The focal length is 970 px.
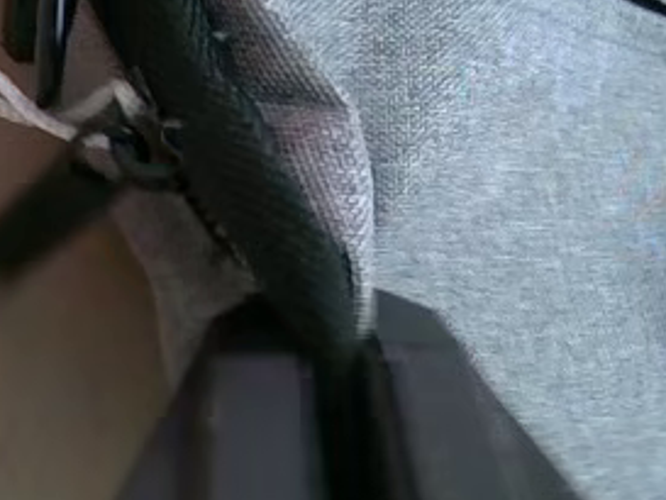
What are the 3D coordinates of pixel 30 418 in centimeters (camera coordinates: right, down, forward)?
(-3.4, 1.9, 10.5)

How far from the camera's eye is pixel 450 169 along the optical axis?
116 mm

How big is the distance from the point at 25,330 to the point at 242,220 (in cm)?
4.1

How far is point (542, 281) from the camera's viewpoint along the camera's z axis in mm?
129

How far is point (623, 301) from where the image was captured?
0.144m

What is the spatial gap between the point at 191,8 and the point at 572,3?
82 millimetres

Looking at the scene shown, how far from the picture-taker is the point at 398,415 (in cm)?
7.1

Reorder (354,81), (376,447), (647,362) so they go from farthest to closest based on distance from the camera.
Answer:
(647,362) → (354,81) → (376,447)

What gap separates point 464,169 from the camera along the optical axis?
0.118m

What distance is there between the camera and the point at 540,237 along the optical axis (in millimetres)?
130

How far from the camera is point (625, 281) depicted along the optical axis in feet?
0.479

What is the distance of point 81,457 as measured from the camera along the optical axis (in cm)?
10.8

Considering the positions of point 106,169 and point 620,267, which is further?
point 620,267

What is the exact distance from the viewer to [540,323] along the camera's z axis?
4.98 inches

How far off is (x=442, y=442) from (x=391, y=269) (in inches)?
1.46

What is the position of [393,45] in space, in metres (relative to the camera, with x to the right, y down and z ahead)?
(0.007, -0.024, 0.112)

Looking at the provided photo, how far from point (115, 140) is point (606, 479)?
0.264 ft

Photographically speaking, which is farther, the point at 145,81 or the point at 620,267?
the point at 620,267

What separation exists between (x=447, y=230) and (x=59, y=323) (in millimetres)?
47

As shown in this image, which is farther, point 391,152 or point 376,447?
point 391,152

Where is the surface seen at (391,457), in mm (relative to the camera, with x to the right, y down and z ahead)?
(4, 15, 68)

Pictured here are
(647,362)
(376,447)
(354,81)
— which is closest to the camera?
(376,447)
